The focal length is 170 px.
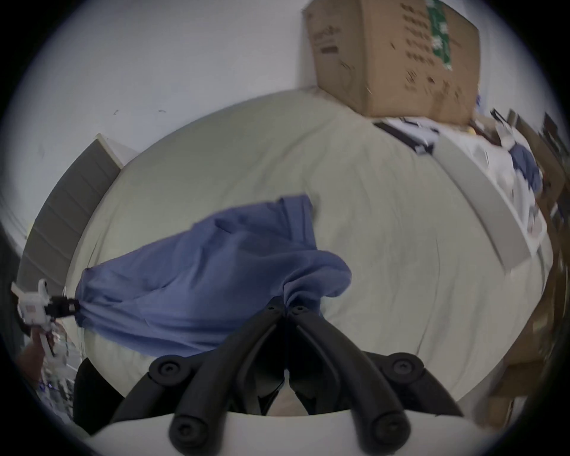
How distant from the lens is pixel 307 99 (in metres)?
0.545

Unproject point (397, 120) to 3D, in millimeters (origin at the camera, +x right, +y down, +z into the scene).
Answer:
(312, -299, 335)

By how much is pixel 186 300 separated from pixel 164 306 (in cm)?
4.2

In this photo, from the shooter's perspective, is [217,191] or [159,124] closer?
[217,191]

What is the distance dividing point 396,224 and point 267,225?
166 mm

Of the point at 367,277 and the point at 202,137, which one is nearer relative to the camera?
the point at 367,277

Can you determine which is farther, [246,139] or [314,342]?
[246,139]

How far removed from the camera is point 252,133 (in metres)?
0.406

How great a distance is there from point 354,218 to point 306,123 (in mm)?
321

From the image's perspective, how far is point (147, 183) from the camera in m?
0.421

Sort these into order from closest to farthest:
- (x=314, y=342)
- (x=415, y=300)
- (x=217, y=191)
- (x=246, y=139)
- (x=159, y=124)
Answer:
(x=314, y=342), (x=415, y=300), (x=217, y=191), (x=246, y=139), (x=159, y=124)

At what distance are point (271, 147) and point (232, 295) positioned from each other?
299 millimetres

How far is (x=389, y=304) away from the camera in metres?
0.139

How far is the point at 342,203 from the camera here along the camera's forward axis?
21.7 centimetres

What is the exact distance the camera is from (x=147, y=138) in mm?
800

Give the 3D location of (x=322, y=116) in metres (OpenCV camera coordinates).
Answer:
(0.107, -0.312, 0.399)

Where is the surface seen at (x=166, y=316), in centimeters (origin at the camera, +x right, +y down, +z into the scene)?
(-15.1, 11.3, 16.1)

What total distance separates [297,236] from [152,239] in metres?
0.271

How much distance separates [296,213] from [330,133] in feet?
0.808

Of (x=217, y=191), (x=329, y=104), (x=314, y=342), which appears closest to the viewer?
(x=314, y=342)

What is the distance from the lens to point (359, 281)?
159 mm

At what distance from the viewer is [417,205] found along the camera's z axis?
7.52 inches

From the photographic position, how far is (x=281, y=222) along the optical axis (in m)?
0.213
